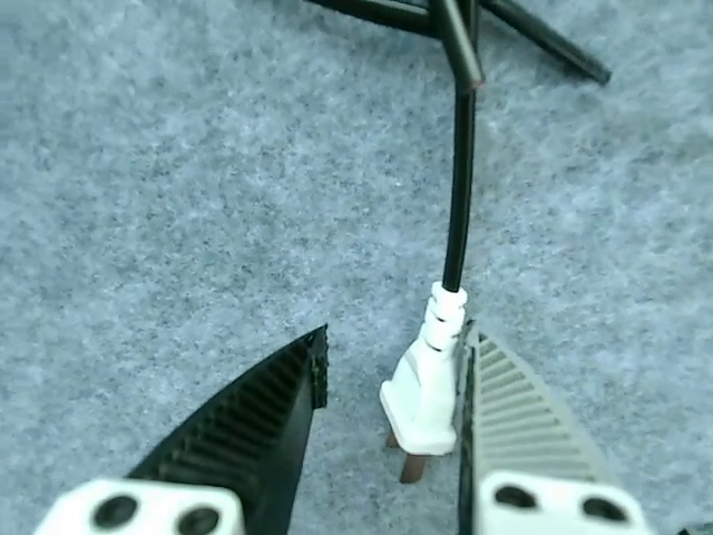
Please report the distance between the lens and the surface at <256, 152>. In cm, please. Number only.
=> 11.6
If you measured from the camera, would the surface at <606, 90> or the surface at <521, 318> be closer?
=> surface at <606, 90>
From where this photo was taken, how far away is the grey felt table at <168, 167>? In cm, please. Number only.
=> 11.9
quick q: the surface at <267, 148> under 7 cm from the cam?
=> No
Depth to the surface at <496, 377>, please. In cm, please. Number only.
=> 10.2
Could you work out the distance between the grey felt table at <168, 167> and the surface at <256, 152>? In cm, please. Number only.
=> 2.2
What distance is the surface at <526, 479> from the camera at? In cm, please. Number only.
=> 7.5
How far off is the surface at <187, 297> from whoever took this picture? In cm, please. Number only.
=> 13.2
